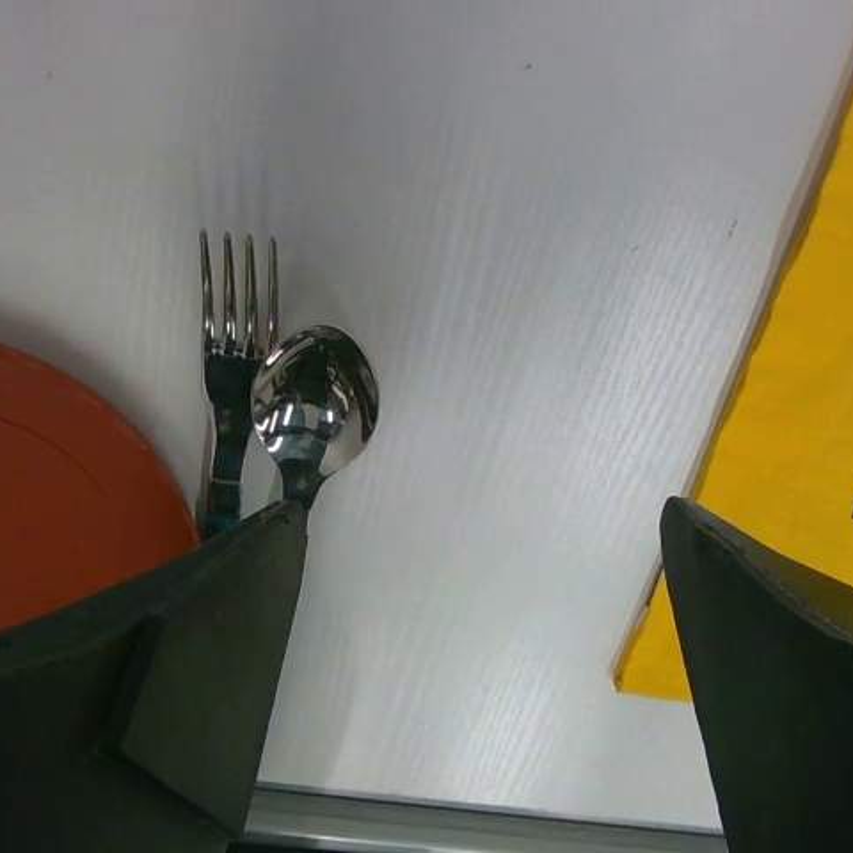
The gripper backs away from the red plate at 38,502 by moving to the right.
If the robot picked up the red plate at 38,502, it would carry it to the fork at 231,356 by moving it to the right in the frame.
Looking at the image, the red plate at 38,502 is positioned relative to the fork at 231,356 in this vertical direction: down.
